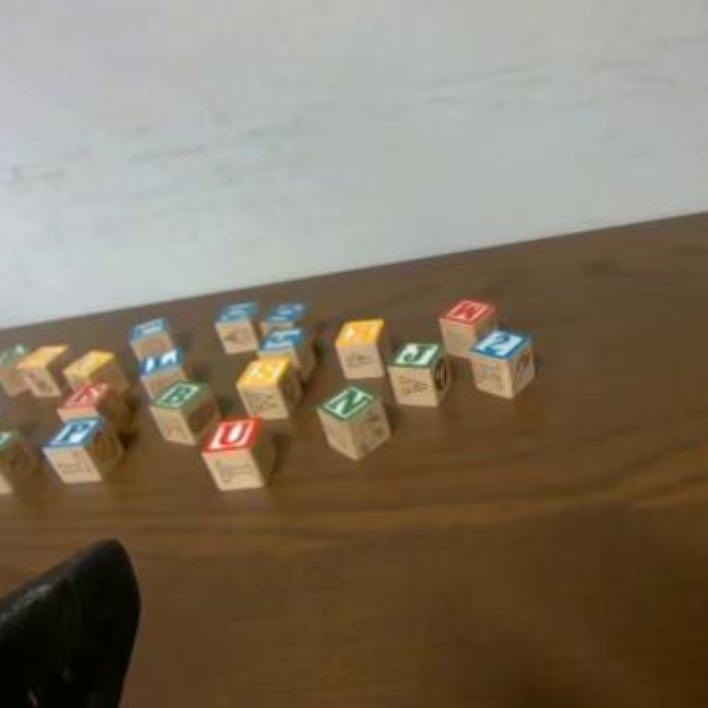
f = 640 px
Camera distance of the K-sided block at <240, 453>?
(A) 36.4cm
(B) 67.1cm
A

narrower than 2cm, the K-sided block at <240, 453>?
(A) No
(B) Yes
A

